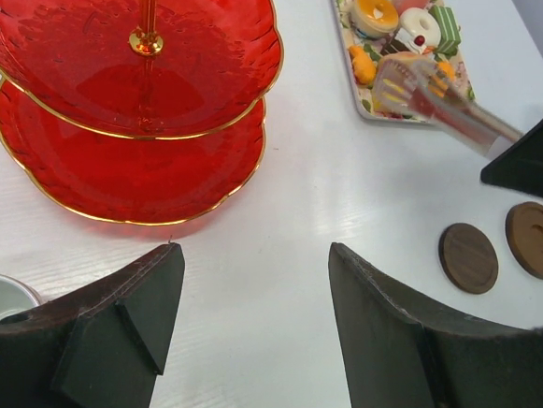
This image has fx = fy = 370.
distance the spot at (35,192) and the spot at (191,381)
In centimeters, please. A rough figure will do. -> Roughly 21 cm.
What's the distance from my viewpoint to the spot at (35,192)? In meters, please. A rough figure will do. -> Estimated at 0.31 m.
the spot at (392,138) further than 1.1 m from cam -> no
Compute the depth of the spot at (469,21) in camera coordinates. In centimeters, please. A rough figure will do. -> Estimated at 64 cm.
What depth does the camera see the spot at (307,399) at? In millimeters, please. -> 338 mm or so.
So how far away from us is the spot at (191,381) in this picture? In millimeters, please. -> Roughly 309 mm.
